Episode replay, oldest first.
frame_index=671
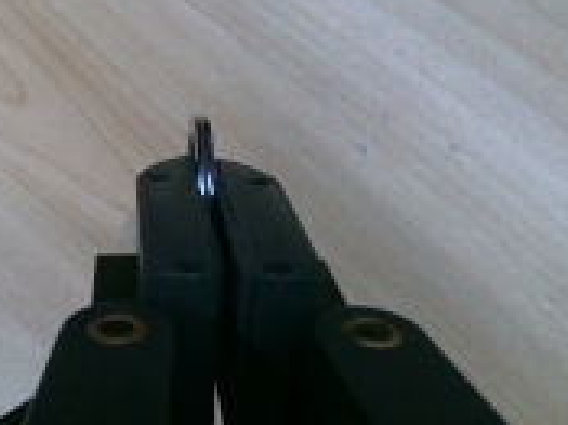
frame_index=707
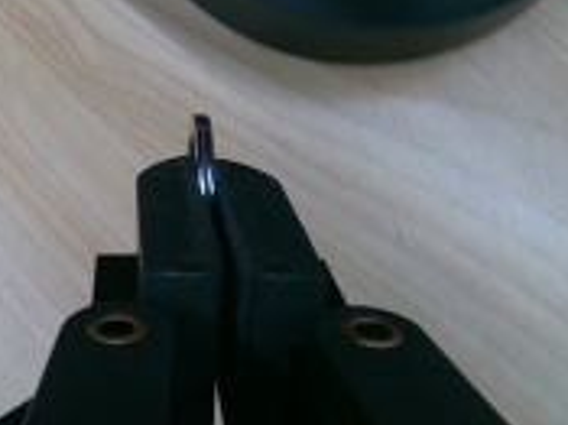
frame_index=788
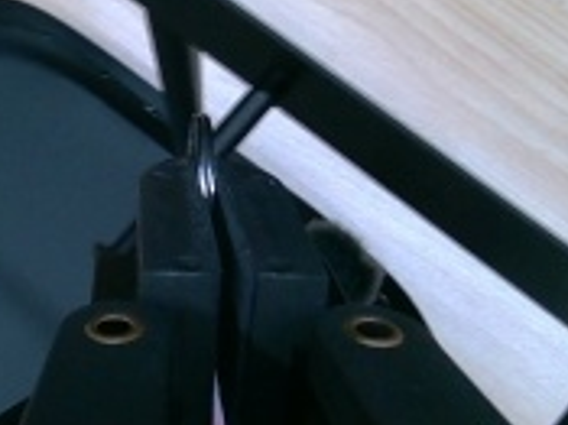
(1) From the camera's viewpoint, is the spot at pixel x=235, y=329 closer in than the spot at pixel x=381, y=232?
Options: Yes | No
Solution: Yes
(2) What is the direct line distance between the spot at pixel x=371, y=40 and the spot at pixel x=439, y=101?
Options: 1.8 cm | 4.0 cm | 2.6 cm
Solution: 4.0 cm
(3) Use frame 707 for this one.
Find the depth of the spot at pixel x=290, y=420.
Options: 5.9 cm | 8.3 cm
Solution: 8.3 cm
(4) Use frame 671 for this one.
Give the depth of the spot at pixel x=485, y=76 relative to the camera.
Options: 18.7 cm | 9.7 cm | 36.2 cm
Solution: 18.7 cm
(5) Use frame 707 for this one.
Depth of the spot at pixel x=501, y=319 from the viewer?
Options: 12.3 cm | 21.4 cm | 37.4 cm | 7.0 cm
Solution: 21.4 cm
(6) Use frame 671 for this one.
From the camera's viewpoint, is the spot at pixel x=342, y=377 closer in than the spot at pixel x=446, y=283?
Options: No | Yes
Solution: Yes
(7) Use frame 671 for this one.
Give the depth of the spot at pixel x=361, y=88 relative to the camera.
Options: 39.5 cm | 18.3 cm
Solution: 18.3 cm
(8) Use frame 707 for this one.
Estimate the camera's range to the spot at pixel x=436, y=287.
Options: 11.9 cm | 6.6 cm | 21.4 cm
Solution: 21.4 cm
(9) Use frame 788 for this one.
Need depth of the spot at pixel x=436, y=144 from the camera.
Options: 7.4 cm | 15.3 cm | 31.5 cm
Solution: 31.5 cm
